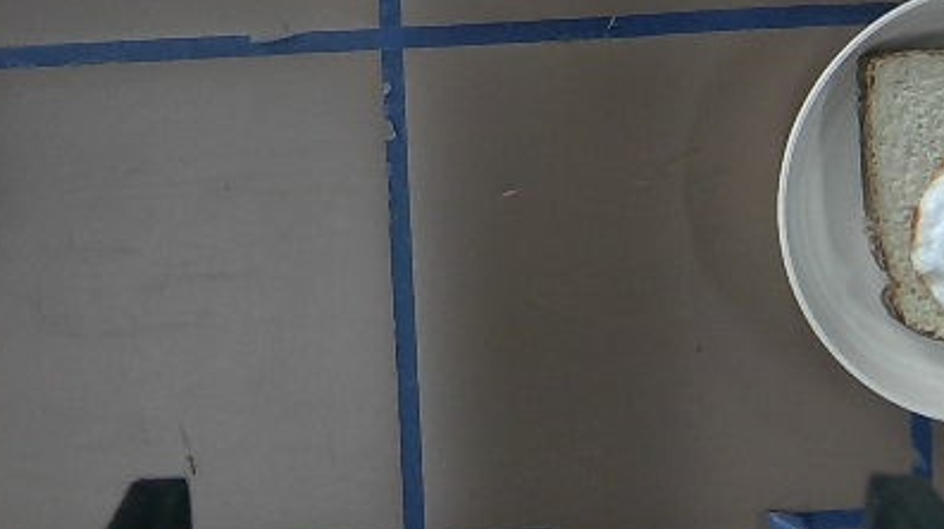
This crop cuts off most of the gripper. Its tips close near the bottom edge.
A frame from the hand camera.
how much further forward from the gripper tips to the bread
(in cm) Return JSON. -> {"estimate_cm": 33.2}
Q: Based on the wrist camera image, which vertical direction must the end effector shift to point directly at the bread? Return JSON. -> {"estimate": "up"}
Exercise: find the lateral displacement from the fingertips to the bread. (in cm) Return JSON. Use signs: + is right. -> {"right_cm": 20.3}
